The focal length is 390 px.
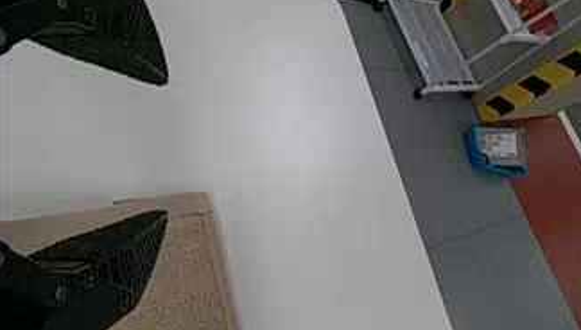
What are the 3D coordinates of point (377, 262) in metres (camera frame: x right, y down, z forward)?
(0.078, 0.087, 0.349)

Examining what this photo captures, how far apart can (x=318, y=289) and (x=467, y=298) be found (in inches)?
53.31

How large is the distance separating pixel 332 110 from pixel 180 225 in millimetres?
196

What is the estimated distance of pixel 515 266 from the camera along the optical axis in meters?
1.636

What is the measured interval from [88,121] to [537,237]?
6.637 ft

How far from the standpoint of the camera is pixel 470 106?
194.4cm

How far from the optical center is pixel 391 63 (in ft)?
5.863

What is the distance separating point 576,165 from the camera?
7.332 feet

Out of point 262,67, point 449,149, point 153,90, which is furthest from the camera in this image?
point 449,149

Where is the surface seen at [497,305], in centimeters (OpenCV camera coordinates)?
(81.0, 55.0, 150.0)

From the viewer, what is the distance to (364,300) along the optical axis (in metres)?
0.330

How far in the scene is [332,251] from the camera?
33.4cm

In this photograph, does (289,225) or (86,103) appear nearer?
(86,103)

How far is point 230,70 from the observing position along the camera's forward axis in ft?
1.171

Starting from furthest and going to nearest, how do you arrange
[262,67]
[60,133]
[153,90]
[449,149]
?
1. [449,149]
2. [262,67]
3. [153,90]
4. [60,133]

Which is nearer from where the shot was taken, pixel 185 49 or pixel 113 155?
pixel 113 155

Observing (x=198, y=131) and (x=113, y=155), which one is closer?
(x=113, y=155)

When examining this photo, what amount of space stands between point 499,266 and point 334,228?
1.541m

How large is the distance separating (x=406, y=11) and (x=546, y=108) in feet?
3.191

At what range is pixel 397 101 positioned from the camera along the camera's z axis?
1700 millimetres

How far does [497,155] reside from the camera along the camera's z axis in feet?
5.699

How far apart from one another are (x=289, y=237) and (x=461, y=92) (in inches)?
75.06

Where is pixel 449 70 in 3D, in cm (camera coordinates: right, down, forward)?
(77.9, -46.2, 184.9)
